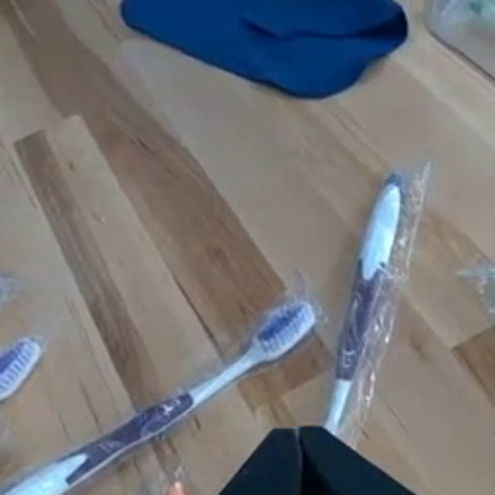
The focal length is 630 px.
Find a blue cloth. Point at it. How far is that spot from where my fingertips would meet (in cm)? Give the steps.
Where the fingertips would meet: at (308, 447), depth ≈ 10.9 cm
Blue cloth: at (297, 39), depth ≈ 38.8 cm
Ahead = object depth − fingertip depth = 38.8 − 10.9 = 27.9 cm
Right of the fingertips ≈ 2.0 cm
Down from the fingertips ≈ -20.3 cm
Straight-line distance = √(ahead² + right² + down²) = √(27.9² + 2.0² + (-20.3)²) = 34.6 cm
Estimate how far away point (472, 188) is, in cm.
31.5
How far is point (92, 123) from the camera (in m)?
0.378
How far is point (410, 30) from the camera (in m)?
0.382
